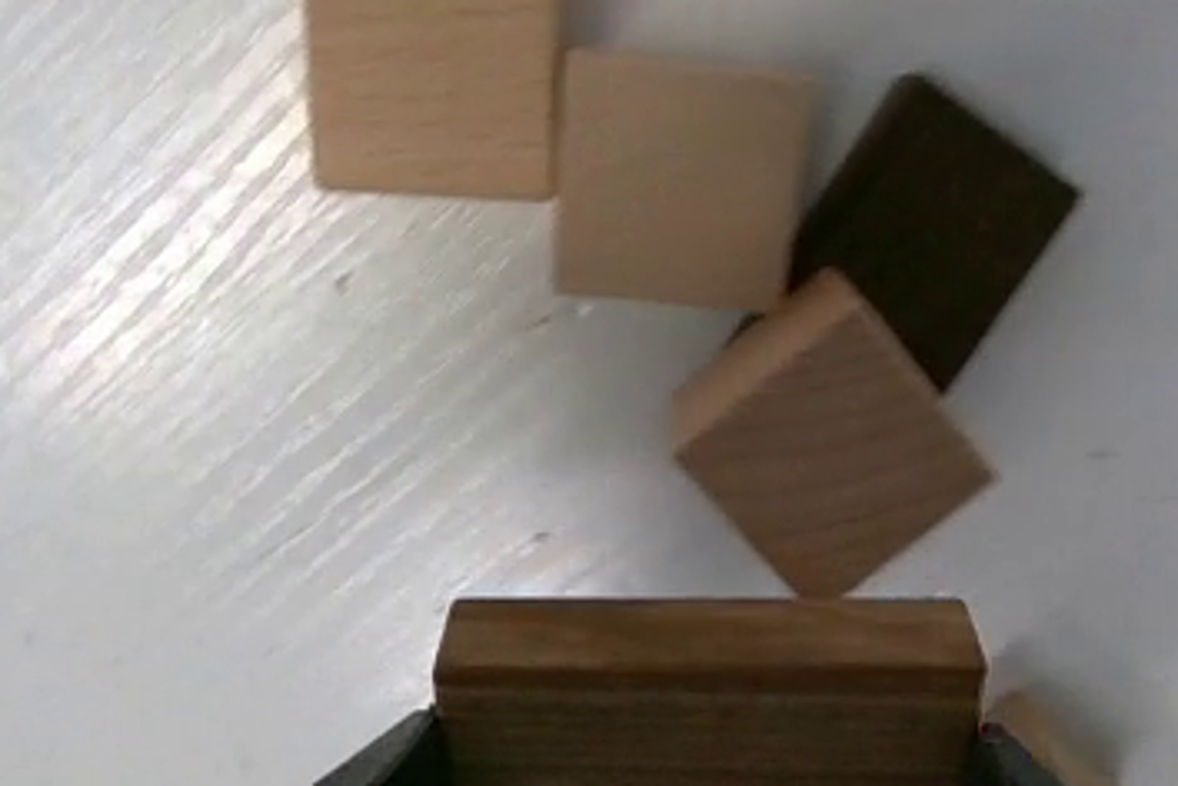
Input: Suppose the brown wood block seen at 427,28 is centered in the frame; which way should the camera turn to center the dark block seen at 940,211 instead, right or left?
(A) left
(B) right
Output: B
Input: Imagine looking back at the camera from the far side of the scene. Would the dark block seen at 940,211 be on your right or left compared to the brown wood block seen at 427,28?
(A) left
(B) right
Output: A
